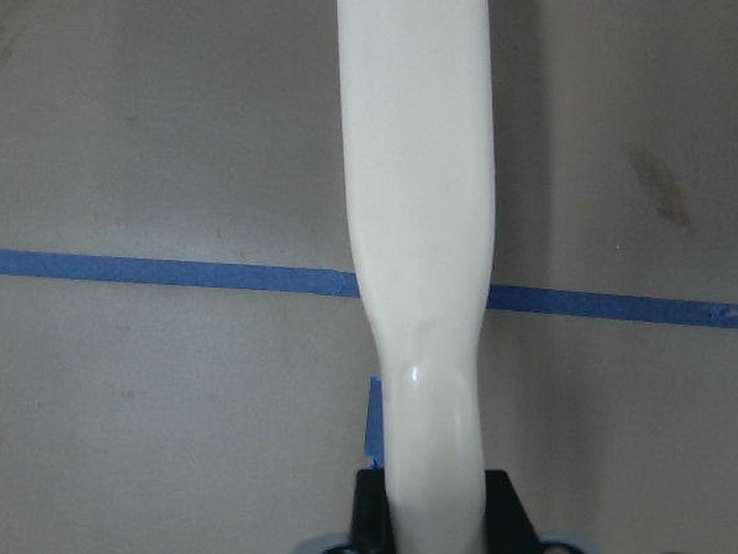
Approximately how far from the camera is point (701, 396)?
0.804 feet

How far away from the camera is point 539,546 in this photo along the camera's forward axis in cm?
11.5

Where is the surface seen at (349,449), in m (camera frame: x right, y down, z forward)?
(-0.008, 0.070, 0.250)

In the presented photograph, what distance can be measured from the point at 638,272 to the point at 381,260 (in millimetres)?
132

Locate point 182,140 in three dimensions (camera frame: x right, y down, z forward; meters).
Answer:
(-0.072, -0.053, 0.241)

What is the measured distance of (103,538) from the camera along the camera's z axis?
10.07 inches

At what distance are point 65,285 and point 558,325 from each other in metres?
0.20

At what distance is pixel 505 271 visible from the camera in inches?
9.53

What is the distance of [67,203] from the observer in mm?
244

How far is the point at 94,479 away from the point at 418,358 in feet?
0.56

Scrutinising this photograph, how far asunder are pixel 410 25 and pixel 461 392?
0.10 m

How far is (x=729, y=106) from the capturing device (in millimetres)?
236

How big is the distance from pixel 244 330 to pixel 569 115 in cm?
15.3

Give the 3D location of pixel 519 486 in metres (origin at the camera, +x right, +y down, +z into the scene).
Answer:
(0.062, 0.086, 0.249)

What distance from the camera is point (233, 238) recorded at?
0.801 feet

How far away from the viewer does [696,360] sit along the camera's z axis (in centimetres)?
24.4

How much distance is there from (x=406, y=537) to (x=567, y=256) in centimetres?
13.7

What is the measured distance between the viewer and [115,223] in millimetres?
245
